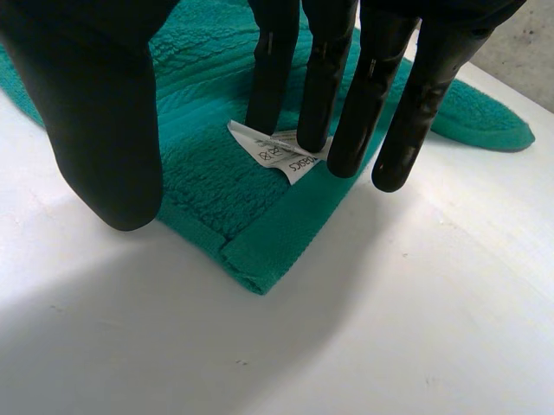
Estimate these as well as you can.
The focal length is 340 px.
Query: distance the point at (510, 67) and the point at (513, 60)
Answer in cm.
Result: 1.2cm
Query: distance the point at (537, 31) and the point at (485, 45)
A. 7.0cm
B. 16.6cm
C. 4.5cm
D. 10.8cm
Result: A
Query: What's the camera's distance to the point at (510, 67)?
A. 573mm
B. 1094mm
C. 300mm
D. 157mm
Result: A
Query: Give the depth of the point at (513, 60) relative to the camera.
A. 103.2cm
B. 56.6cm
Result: B
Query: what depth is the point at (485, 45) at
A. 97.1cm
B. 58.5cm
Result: B
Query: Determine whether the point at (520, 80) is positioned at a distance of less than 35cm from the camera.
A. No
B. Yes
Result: A
